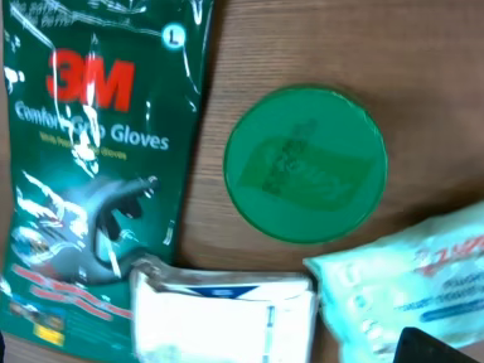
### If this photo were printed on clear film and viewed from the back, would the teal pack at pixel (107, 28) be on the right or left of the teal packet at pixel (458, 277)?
right

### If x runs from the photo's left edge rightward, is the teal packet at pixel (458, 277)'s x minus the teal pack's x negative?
no

